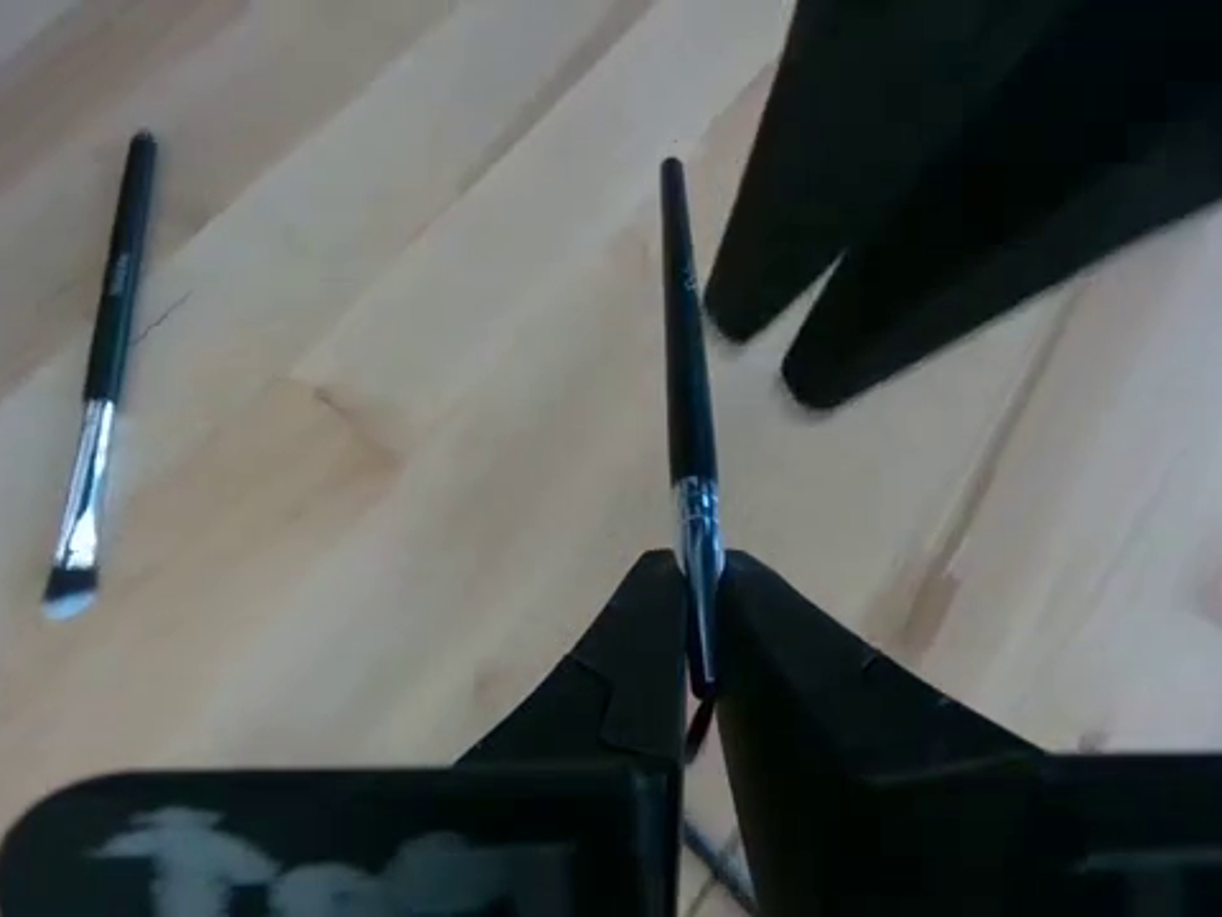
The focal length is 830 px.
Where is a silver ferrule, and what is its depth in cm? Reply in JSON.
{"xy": [85, 500], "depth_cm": 20.7}
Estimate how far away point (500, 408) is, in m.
0.24
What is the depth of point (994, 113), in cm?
9.1
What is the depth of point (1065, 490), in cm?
27.5
